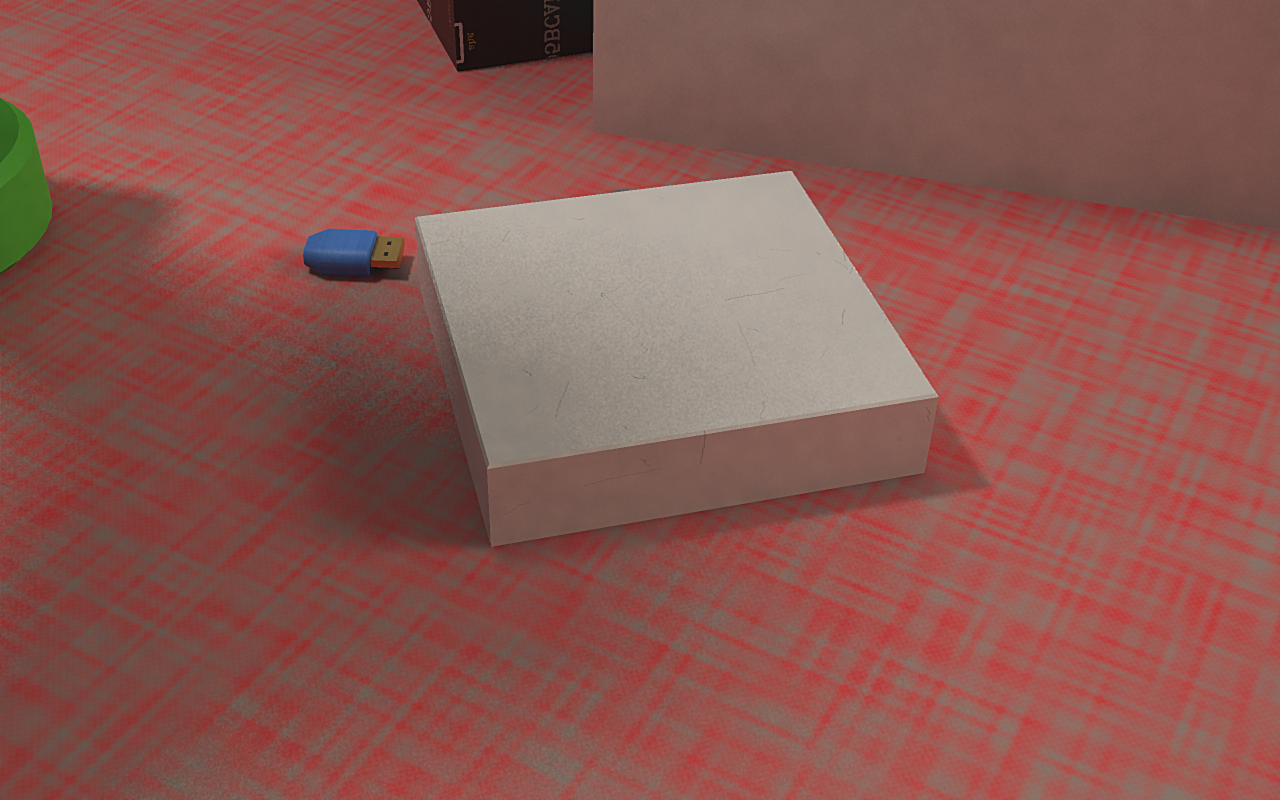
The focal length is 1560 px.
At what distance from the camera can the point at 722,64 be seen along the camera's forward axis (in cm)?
55.8

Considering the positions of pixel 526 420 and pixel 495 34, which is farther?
pixel 495 34

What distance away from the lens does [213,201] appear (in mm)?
544

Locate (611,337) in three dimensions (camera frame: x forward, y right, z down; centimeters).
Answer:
(44.1, -0.8, -1.8)

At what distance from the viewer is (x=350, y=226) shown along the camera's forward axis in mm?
534

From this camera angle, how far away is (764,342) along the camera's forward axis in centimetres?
44.1

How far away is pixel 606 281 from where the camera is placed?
0.46 m

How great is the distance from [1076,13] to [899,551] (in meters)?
0.21

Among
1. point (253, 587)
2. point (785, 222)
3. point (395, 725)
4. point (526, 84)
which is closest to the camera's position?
point (395, 725)

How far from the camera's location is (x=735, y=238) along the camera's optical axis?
481 millimetres

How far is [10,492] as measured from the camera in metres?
0.43

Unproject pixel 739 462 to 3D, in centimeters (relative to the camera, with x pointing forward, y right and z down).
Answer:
(42.1, 2.7, 1.7)

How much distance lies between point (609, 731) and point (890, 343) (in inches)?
5.58

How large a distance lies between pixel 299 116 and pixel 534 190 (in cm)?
10.4

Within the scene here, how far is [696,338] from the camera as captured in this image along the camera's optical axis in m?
0.44

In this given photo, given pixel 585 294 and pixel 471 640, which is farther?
pixel 585 294

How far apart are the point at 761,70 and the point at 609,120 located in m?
0.06
